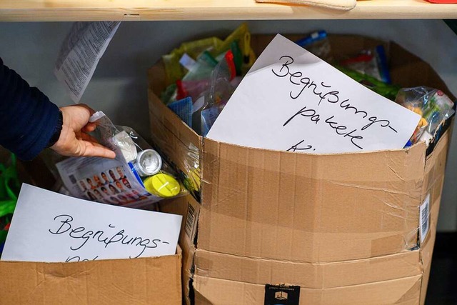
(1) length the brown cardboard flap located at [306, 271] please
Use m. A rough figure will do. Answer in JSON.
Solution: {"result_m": 0.4}
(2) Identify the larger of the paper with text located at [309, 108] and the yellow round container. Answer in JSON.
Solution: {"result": "paper with text"}
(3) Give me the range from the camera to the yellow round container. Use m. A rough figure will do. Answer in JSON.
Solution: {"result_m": 1.6}
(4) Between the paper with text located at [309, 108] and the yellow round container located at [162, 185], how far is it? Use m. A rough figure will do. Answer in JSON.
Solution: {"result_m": 0.3}
